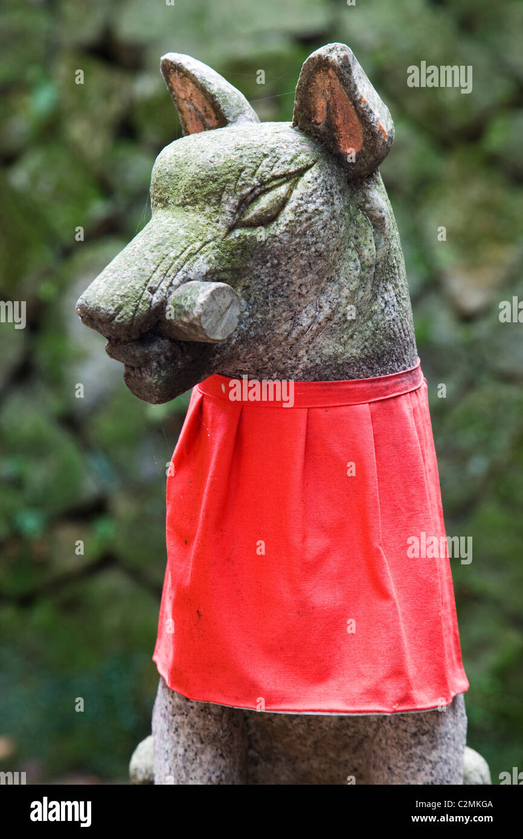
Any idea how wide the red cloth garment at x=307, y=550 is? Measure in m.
0.24 m, roughly.
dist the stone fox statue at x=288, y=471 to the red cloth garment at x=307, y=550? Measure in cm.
About 6 cm, straight-line.
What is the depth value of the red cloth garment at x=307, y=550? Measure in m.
About 0.97 m from the camera.
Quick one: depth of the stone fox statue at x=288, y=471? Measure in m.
0.98 m.
